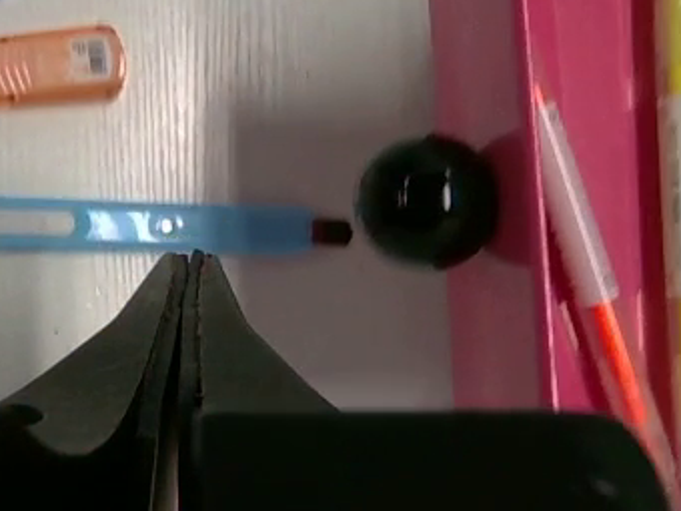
How far does the camera sit from pixel 27,95? Answer: Somewhere near 26.7 cm.
I wonder if the yellow-green stick at 679,195 is further away from the camera than the blue pen at 153,227. Return a boolean. Answer: False
Which one is more in the foreground, pixel 3,85 or the pink-red stick at 577,235? Answer: It looks like the pink-red stick at 577,235 is nearer.
Between the yellow-green stick at 679,195 and the pink-red stick at 577,235, how far is it? Answer: Looks like 3.1 cm.
